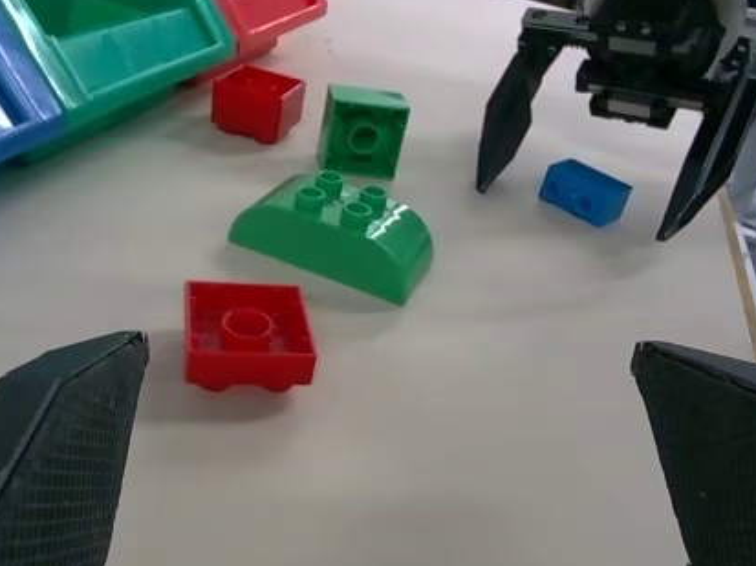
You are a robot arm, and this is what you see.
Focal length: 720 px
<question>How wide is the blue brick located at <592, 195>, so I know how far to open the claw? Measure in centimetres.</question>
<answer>2.1 centimetres</answer>
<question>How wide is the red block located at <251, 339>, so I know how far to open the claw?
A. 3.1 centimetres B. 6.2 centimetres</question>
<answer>A.</answer>
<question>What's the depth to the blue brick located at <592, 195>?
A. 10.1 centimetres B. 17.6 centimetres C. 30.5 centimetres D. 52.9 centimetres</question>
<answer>C.</answer>
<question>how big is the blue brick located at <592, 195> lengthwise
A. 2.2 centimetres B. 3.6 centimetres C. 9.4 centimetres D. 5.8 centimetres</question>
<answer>B.</answer>
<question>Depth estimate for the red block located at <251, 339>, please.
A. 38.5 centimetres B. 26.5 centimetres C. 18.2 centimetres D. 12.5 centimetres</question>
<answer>C.</answer>
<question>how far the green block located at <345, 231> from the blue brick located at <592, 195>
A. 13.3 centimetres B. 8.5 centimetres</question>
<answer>A.</answer>
